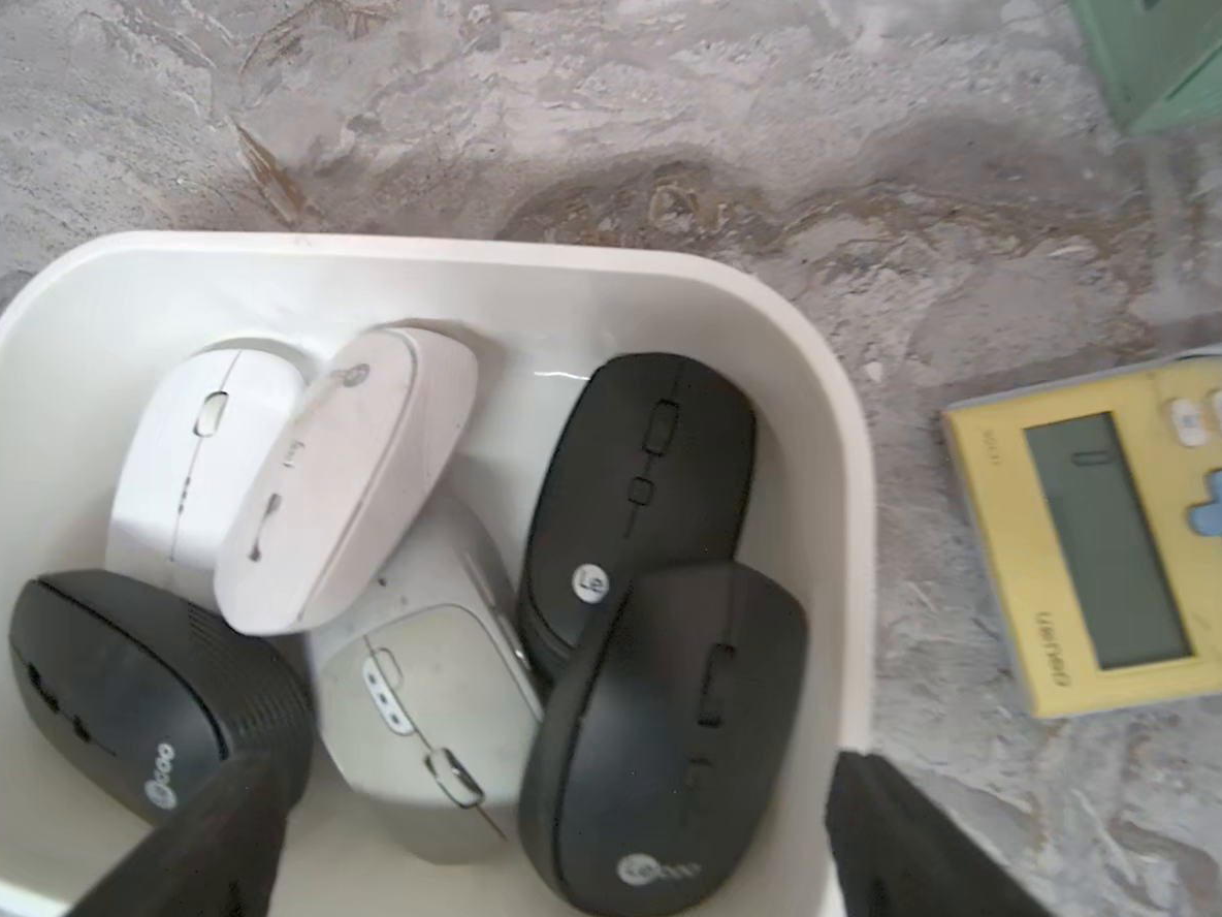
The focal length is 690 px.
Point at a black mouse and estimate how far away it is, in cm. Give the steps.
Position in the image: (651, 768)
Edge pixels: (603, 916), (721, 562)
Size in pixels = √((721 − 603)² + (916 − 562)²) = 373 px
Physical size ≈ 8.6 cm
Depth = focal length × physical size ÷ size in pixels = 690 × 8.6 ÷ 373 = 15.9 cm
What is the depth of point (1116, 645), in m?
0.18
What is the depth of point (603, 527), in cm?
19.8
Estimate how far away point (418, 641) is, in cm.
19.0
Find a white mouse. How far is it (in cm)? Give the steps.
Position in the image: (370, 437)
Edge pixels: (276, 443), (409, 523)
Size in pixels = √((409 − 276)² + (523 − 443)²) = 155 px
Physical size ≈ 4.6 cm
Depth = focal length × physical size ÷ size in pixels = 690 × 4.6 ÷ 155 = 20.5 cm
